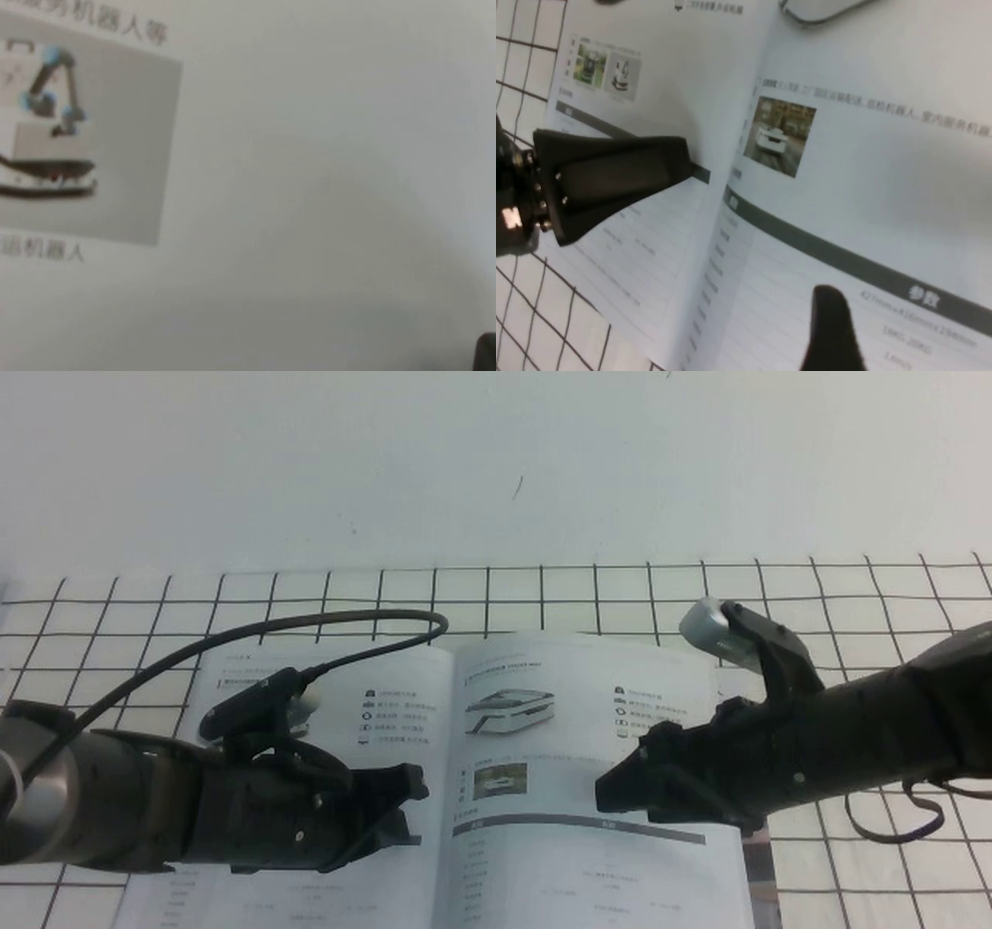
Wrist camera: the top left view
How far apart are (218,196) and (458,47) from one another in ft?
0.255

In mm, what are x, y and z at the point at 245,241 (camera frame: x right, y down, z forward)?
(0, 9, 102)

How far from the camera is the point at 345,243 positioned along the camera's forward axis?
110 mm

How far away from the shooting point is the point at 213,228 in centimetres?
10.0

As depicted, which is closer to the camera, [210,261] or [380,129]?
[210,261]

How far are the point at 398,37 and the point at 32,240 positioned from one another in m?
0.090

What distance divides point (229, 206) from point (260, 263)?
10 millimetres

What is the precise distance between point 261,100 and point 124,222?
2.9 centimetres

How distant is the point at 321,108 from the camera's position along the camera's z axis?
13.7 centimetres

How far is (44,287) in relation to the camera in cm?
8.6

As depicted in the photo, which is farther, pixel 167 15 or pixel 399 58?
pixel 399 58

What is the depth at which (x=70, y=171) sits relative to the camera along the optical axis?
0.091 m

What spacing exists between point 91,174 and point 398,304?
0.057 m

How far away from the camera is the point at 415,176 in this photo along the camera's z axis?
0.466 feet

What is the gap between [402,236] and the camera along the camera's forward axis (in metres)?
0.116

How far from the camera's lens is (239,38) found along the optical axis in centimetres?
10.4

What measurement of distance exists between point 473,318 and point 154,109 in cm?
7.1

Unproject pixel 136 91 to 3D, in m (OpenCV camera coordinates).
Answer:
(-0.016, -0.013, 0.096)

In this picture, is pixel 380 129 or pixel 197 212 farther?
pixel 380 129

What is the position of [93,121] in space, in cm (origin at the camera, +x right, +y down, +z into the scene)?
(-2.1, -0.9, 9.3)

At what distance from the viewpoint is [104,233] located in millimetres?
93
